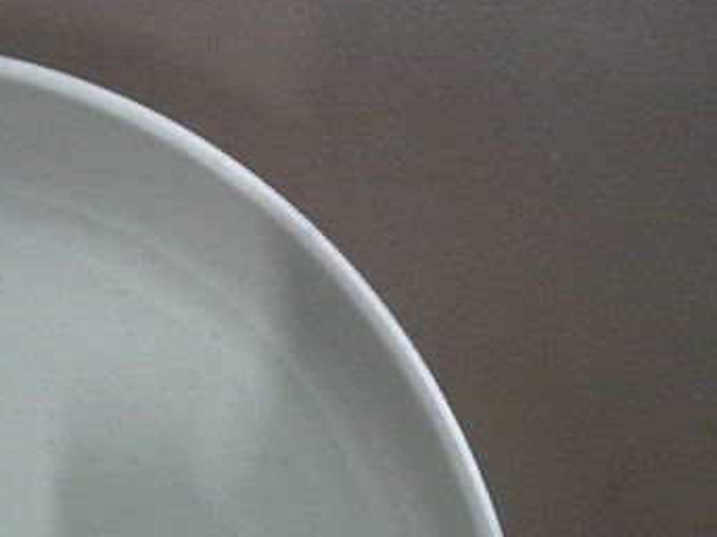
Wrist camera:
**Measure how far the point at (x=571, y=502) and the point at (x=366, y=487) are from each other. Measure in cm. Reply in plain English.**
The direct distance between the point at (x=571, y=502) and the point at (x=366, y=487) works out to 3.6cm.

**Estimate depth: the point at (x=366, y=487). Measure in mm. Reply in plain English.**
From where the picture was taken, the point at (x=366, y=487) is about 154mm away.

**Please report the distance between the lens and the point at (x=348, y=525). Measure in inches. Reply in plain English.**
Looking through the camera, the point at (x=348, y=525) is about 6.1in away.

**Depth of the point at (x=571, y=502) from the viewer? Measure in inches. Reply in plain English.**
The estimated depth of the point at (x=571, y=502) from the camera is 6.4in.

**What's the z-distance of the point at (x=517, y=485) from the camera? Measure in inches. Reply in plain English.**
Relative to the camera, the point at (x=517, y=485) sits at a depth of 6.4in.

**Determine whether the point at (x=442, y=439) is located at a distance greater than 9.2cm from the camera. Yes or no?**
yes

